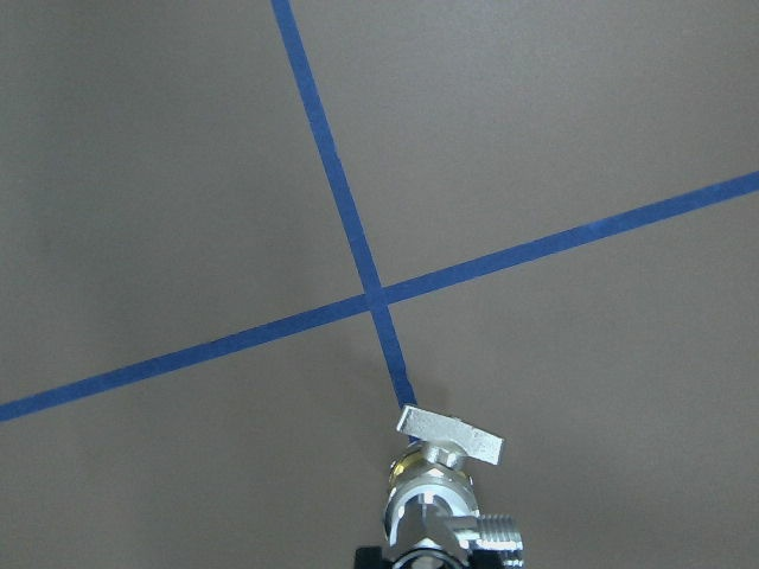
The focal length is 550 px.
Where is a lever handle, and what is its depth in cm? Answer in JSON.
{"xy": [451, 435], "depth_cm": 25.1}
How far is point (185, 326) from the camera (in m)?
0.317
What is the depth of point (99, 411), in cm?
31.9
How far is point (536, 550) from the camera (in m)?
0.297
